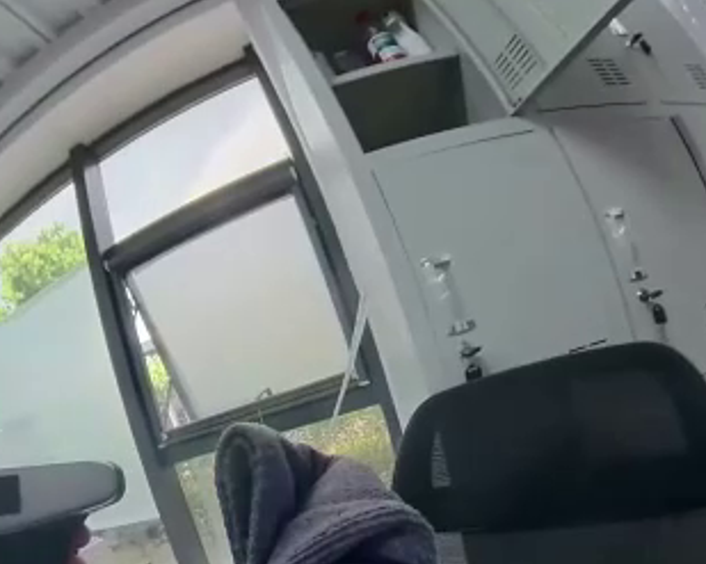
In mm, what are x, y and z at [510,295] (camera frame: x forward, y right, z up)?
(489, 216, -11)

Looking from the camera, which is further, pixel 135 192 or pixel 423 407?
pixel 135 192

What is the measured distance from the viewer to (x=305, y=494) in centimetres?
8.5

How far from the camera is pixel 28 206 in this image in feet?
4.899

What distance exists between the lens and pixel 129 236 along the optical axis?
1355 millimetres

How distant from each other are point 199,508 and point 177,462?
0.232 meters

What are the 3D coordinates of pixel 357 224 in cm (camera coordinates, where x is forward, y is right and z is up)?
(64.9, 0.9, 10.1)

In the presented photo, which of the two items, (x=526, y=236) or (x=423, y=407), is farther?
(x=526, y=236)

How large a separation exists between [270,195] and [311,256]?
0.301 meters

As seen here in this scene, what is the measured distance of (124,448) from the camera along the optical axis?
1145mm

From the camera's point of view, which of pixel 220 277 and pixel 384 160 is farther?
pixel 220 277

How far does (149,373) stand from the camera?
1.250 metres

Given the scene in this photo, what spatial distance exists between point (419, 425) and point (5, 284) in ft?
7.339

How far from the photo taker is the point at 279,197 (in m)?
1.448

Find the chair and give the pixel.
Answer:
[624, 478]

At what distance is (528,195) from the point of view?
53.1 cm

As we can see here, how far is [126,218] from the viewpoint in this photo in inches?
57.88

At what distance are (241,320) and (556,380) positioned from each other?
120.2cm

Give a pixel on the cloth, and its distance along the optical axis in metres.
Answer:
(305, 535), 0.071 metres
